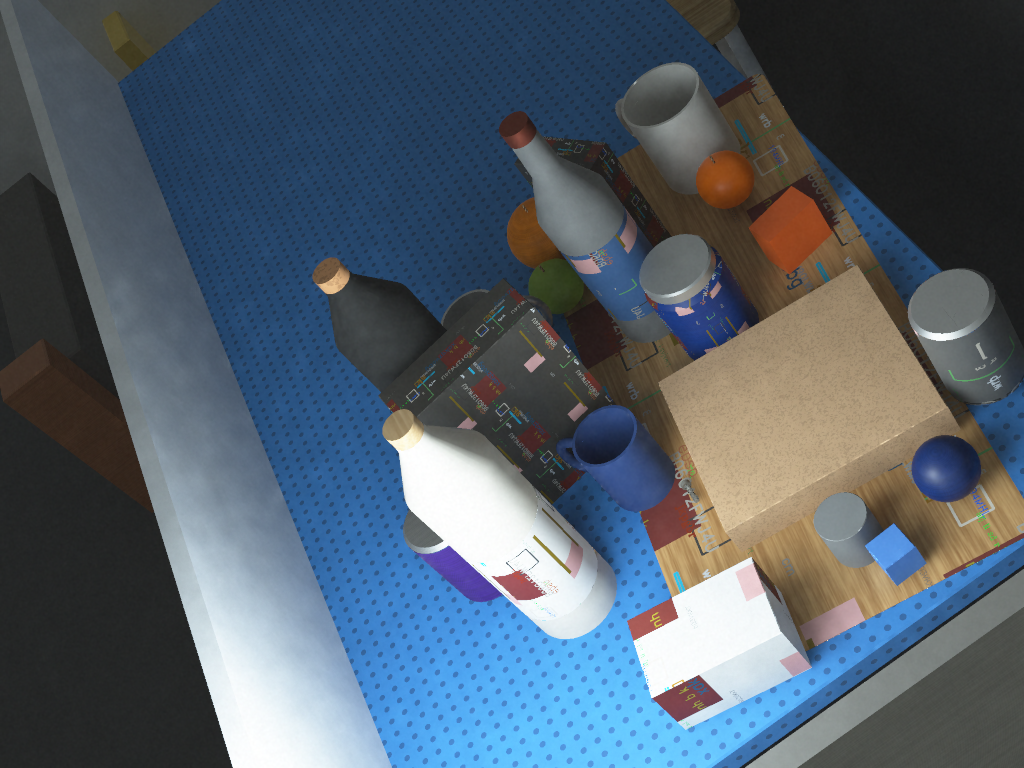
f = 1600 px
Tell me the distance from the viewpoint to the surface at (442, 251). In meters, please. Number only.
1.88

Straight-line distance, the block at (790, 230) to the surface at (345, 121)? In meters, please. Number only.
0.78

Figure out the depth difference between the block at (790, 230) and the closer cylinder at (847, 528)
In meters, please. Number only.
0.22

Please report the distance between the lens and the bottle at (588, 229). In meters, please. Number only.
1.50

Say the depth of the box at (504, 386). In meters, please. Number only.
1.47

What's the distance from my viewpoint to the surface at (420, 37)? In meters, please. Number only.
2.15

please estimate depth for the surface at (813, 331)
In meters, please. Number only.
1.48

